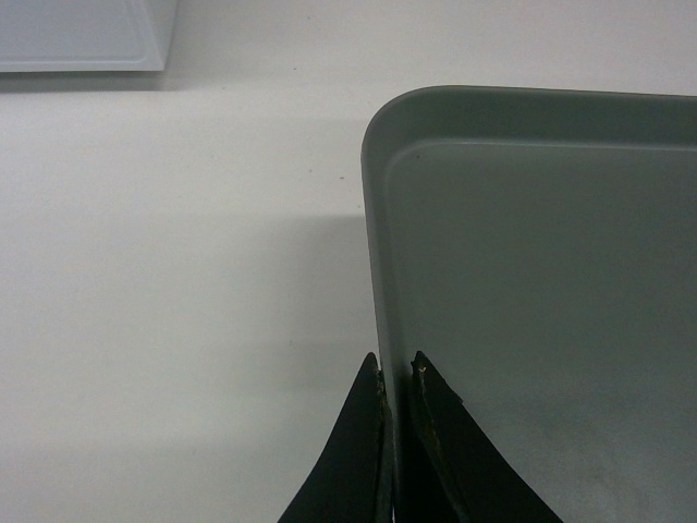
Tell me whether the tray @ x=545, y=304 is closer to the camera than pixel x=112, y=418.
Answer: yep
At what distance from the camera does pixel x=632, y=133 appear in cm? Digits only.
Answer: 16.0
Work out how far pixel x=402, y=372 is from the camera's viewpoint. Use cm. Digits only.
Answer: 9.5
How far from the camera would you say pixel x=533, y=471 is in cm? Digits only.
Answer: 9.4
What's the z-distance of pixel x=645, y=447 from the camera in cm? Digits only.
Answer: 10.2
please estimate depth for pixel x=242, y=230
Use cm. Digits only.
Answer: 21.0
